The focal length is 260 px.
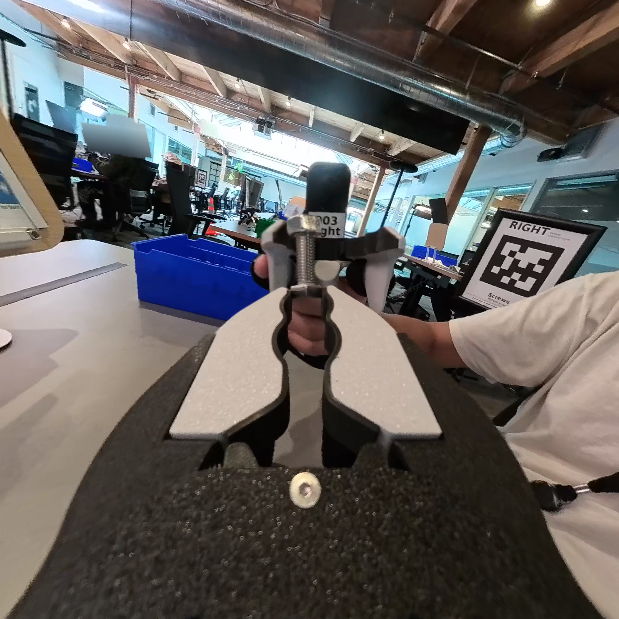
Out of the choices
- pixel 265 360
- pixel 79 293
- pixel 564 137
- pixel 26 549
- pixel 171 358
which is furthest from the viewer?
pixel 564 137

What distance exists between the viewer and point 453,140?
379.3 cm

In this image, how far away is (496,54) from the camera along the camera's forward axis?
3.041 metres

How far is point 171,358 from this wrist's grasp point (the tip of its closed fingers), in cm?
28.5

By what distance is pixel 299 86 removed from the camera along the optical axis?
356.8 centimetres

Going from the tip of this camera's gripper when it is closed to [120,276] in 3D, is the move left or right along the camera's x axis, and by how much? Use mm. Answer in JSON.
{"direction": "left", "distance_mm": 394}

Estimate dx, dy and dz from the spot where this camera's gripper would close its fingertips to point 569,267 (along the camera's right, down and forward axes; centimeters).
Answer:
(68.7, -10.2, 54.1)

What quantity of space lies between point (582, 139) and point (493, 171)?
1.258 metres

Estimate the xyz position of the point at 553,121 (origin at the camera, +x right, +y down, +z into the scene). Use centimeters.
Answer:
(310.8, -240.1, 330.9)

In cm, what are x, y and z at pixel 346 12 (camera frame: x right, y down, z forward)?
(41.6, -332.0, 290.2)

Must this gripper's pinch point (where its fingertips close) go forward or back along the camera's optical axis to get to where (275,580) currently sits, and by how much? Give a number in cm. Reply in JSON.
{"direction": "back", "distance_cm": 10.4}

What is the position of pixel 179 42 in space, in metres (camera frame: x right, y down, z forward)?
(-1.681, -3.460, 3.364)

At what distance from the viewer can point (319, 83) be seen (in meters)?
3.497

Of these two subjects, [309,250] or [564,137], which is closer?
[309,250]

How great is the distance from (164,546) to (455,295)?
1010mm

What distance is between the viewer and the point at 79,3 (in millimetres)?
3186

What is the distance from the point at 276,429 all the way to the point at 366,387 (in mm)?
28

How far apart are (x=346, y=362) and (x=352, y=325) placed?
20 millimetres

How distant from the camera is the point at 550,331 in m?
0.377

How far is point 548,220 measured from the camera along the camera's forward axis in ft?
2.328

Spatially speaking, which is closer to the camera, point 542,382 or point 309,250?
point 309,250

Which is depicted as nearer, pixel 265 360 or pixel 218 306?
pixel 265 360

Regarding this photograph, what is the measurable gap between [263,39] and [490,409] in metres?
4.425

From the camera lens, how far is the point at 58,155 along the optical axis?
2180mm

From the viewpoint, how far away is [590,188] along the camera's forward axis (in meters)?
3.348

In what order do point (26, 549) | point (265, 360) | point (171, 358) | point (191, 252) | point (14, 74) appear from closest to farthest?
point (265, 360) < point (26, 549) < point (171, 358) < point (191, 252) < point (14, 74)

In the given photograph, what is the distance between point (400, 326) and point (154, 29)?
503.8 cm
